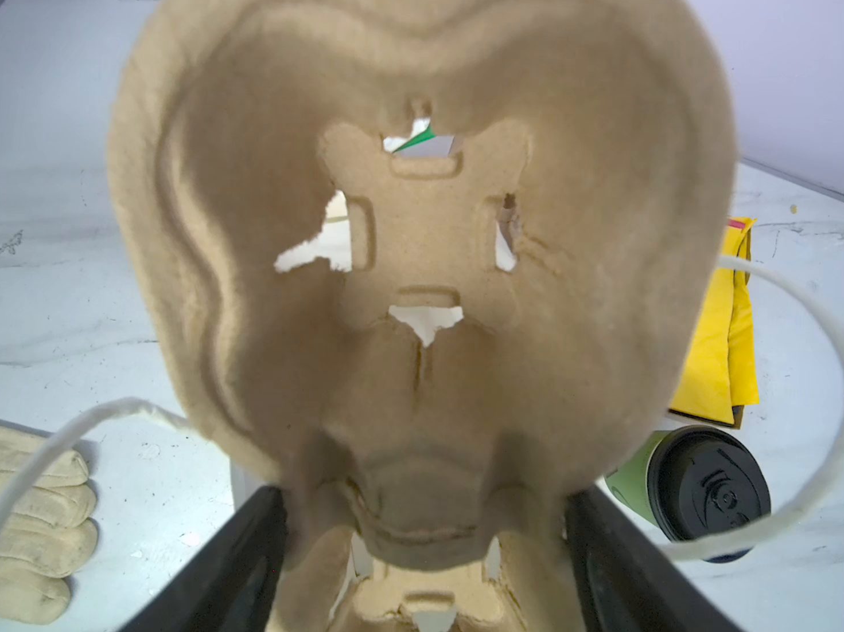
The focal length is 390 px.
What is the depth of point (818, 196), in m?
0.502
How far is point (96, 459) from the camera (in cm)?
36.3
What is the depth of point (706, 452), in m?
0.287
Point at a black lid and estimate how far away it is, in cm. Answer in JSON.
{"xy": [706, 480], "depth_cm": 28.3}
